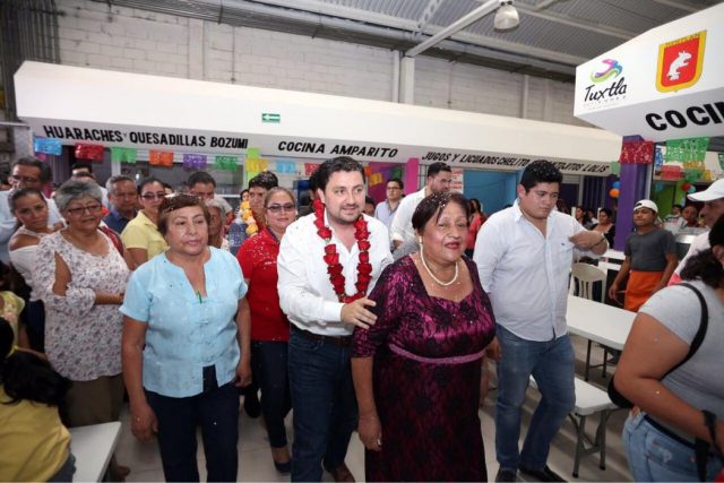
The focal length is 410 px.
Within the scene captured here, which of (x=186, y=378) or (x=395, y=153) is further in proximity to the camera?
(x=395, y=153)

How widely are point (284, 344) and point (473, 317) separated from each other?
1.17m

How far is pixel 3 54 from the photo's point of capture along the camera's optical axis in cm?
613

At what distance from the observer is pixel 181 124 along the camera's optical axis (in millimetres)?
5402

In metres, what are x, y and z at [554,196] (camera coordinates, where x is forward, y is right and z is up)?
(2.13, 1.00, 0.23)

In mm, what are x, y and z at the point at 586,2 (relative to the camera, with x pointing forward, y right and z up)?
(7543, 4108, 4367)

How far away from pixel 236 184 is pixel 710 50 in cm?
619

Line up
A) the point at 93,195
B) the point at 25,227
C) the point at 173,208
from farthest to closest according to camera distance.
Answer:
the point at 25,227 → the point at 93,195 → the point at 173,208

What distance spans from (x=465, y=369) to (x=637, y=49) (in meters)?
4.41

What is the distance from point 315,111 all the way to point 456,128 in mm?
2451

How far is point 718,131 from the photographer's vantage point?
3.88 metres

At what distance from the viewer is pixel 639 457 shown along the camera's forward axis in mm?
1290

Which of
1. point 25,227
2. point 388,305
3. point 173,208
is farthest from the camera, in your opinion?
point 25,227

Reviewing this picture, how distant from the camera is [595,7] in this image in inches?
304

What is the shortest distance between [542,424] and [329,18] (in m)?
7.48

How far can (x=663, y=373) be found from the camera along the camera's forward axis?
3.74 feet

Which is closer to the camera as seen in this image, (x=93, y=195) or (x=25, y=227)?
(x=93, y=195)

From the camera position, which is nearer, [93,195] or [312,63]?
[93,195]

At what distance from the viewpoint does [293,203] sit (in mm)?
2500

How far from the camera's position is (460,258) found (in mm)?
1645

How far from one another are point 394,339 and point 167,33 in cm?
775

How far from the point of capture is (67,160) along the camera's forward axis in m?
5.83

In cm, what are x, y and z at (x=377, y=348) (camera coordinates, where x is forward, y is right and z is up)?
(152, 6, -40)
